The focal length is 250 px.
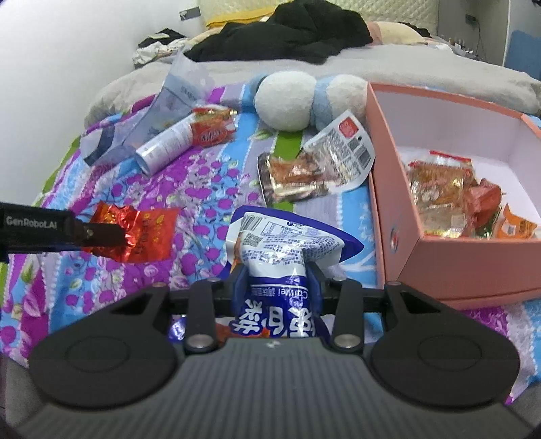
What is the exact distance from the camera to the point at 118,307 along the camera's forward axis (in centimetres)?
6.7

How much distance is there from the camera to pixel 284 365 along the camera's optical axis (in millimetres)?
48

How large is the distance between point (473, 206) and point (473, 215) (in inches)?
0.44

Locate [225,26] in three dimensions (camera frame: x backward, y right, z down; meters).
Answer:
(-0.791, -0.195, -0.724)

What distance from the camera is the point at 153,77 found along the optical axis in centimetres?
65.5

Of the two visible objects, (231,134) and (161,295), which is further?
(231,134)

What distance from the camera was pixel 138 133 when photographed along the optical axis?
0.404 metres

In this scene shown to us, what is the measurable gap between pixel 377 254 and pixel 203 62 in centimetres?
73.3

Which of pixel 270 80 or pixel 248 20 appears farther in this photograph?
pixel 248 20

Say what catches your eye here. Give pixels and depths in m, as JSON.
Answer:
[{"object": "blue-and-white snack bag", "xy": [280, 249], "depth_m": 0.137}, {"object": "pink box", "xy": [439, 266], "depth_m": 0.146}]

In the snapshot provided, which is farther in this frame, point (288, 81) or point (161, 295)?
point (288, 81)

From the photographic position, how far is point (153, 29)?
4.954 feet

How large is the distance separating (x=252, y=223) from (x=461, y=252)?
0.467 feet

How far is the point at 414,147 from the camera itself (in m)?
0.392

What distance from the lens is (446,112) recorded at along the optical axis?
32.7 cm

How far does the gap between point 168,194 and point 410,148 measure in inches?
16.14

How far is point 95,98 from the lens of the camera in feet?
2.242

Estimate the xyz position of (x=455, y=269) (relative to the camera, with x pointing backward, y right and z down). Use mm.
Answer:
(-145, 133, 45)
